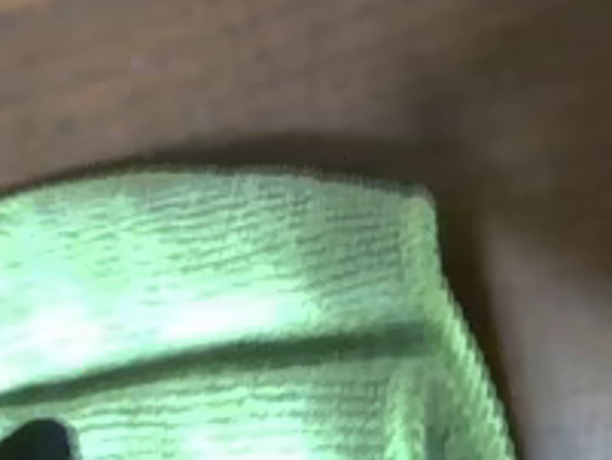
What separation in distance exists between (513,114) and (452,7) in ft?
0.058

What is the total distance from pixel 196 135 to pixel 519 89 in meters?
0.050

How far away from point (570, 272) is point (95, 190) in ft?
0.235

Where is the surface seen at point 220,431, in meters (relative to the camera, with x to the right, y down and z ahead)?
(-0.011, 0.026, 0.133)

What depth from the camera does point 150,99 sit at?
15.7cm

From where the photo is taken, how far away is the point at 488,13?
0.449 ft

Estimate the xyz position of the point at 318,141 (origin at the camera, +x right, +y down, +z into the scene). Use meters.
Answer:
(0.002, -0.013, 0.147)

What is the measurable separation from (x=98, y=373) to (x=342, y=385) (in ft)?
0.129

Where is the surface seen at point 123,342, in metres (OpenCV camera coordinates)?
(-0.025, 0.016, 0.143)

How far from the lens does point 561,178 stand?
0.443 ft

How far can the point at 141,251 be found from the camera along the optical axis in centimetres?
14.3

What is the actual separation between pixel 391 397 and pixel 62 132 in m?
0.073

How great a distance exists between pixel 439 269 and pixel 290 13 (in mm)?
44

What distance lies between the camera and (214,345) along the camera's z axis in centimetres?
13.8

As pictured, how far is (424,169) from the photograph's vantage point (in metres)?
0.142

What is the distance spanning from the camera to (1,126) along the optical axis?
6.58 inches

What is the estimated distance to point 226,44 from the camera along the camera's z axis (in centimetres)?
15.2

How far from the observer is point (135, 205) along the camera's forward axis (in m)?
0.146
